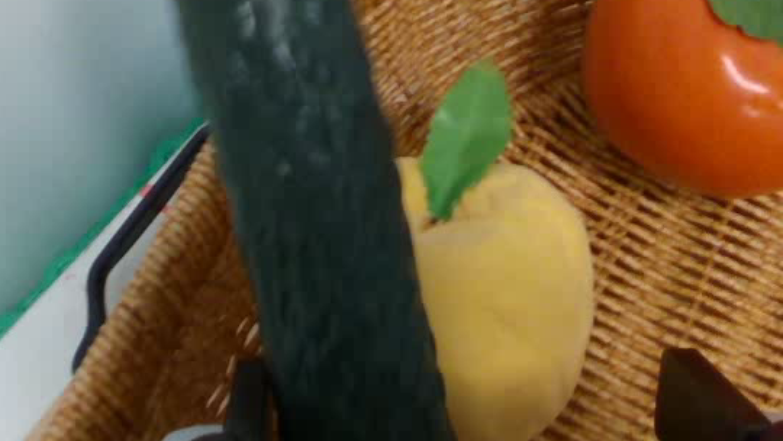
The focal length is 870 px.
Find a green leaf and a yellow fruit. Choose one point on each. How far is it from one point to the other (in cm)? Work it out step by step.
Green leaf: at (471, 124), depth: about 20.9 cm
Yellow fruit: at (508, 266), depth: about 19.7 cm
Offset in the image plane: about 3.5 cm
Depth offset = 20.9 - 19.7 = 1.2 cm
Straight-line distance = sqrt(offset in the image plane^2 + depth offset^2) = sqrt(3.5^2 + 1.2^2) = 3.7 cm
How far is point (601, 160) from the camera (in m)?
0.288
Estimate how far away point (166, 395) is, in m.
0.231
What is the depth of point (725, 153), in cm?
23.3
